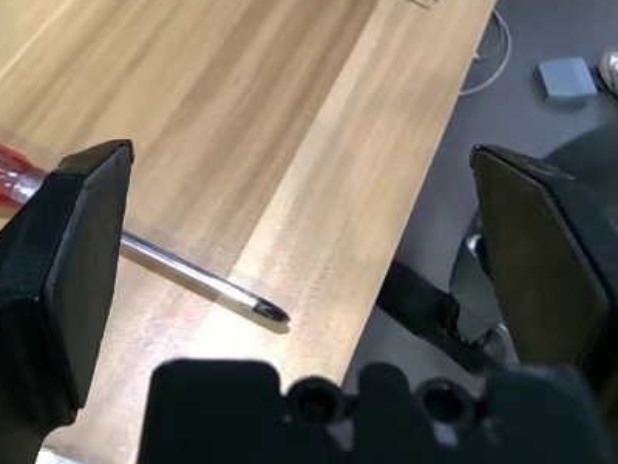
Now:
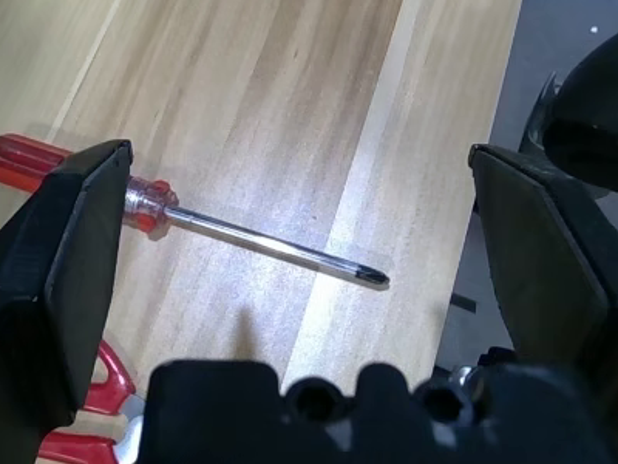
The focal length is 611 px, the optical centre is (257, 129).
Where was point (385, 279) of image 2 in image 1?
[285, 318]
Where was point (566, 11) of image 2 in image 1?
[516, 147]
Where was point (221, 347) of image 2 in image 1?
hidden
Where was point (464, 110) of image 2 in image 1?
[396, 163]
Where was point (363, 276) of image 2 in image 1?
[262, 310]
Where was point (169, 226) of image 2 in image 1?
hidden
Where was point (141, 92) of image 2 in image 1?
[69, 90]
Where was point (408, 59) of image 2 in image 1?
[348, 106]
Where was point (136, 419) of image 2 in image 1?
out of view
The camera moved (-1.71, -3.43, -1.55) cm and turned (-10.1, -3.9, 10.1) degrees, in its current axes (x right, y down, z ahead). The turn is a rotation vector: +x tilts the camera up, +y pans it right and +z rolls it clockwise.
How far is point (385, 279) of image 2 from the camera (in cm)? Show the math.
Same point in image 1: (285, 318)
Lens distortion: small
Without the rotation = (285, 318) rotated by (10.1, 3.9, -10.1) degrees = (348, 195)
Shift in y = 195 - 279 = -84 px
Pixels from centre = 195 - 129 = 66 px
Depth = (focal length * move down - pixels from centre * move ahead) / shift = (611 * (-3.43) - 66 * (-1.55)) / (-84) = (-2095.73 - (-102.3)) / (-84) = -1993.43 / (-84) = 23.7 cm
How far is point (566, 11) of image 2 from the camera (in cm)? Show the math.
Same point in image 1: (516, 147)
Lens distortion: small
Without the rotation = (516, 147) rotated by (10.1, 3.9, -10.1) degrees = (561, -14)
Shift in y = -14 - 11 = -25 px
Pixels from centre = -14 - 129 = -143 px
Depth = (focal length * move down - pixels from centre * move ahead) / shift = (611 * (-3.43) - (-143) * (-1.55)) / (-25) = (-2095.73 - 221.65) / (-25) = -2317.38 / (-25) = 92.7 cm
